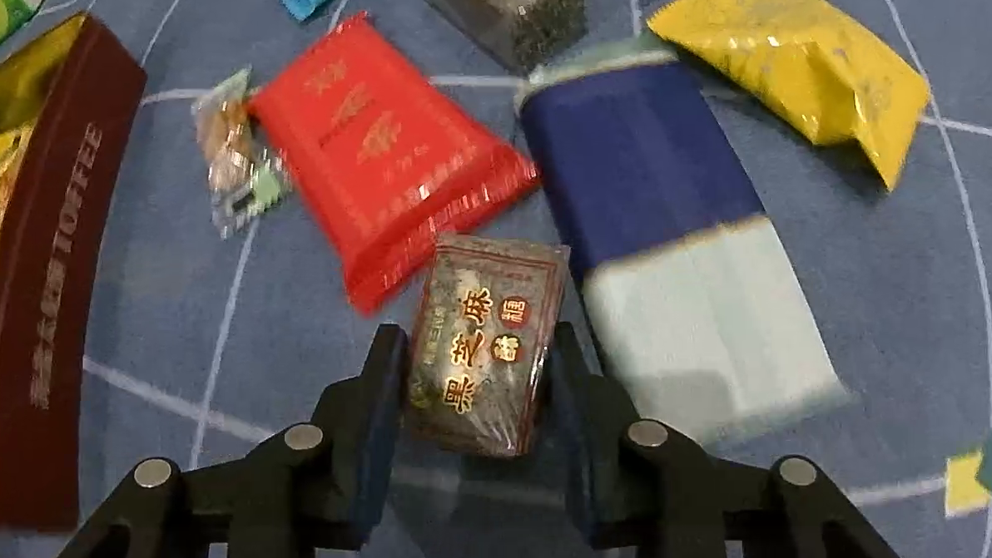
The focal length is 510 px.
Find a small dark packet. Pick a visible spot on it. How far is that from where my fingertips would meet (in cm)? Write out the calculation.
Where the fingertips would meet: at (479, 349), depth ≈ 12.9 cm
Small dark packet: at (488, 312), depth ≈ 11.2 cm
Forward = object depth - fingertip depth = 11.2 - 12.9 = -1.7 cm
Right of the fingertips ≈ 0.2 cm
Down from the fingertips ≈ -1.4 cm
Straight-line distance = √(forward² + right² + down²) = √((-1.7)² + 0.2² + (-1.4)²) = 2.2 cm
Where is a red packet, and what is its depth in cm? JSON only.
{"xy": [386, 162], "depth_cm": 14.5}
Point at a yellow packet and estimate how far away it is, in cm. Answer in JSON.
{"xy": [766, 31], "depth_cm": 13.5}
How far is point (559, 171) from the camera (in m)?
0.135
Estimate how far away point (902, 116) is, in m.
0.125
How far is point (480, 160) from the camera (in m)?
0.140
